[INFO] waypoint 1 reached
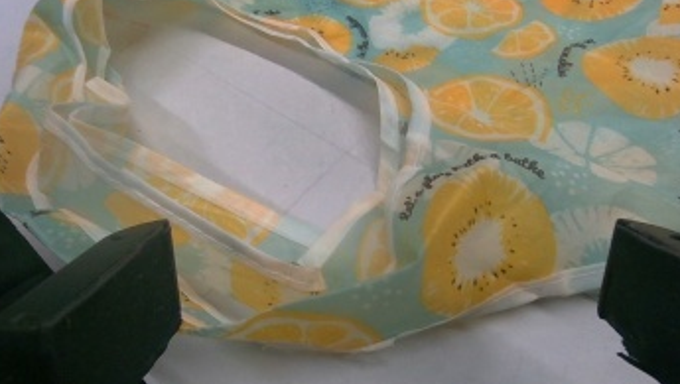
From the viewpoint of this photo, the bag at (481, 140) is 6 inches away.
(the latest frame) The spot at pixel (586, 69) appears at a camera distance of 7 inches.
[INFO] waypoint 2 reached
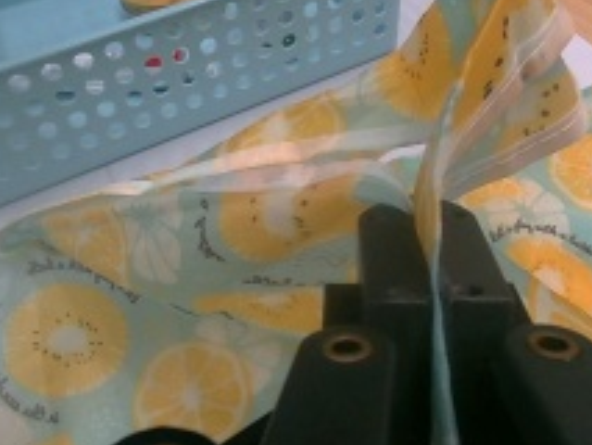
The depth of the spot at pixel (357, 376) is 3 inches.
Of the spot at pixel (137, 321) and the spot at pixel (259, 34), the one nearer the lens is the spot at pixel (137, 321).
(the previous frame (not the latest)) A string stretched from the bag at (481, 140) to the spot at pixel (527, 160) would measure 1 inch.
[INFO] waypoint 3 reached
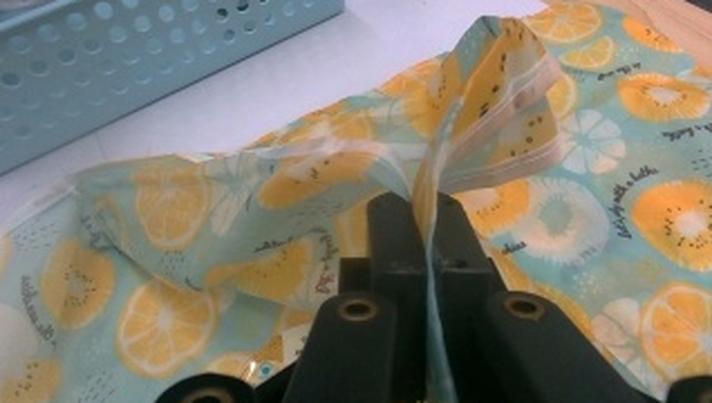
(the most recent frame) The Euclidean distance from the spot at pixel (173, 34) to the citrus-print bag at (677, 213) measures 11 inches.
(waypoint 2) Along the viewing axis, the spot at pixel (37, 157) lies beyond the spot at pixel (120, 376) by 2 inches.
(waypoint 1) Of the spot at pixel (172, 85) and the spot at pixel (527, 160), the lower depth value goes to the spot at pixel (527, 160).
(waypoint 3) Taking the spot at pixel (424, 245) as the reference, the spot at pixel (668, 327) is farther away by 4 inches.
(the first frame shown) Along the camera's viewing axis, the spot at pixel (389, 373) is 5 inches out.
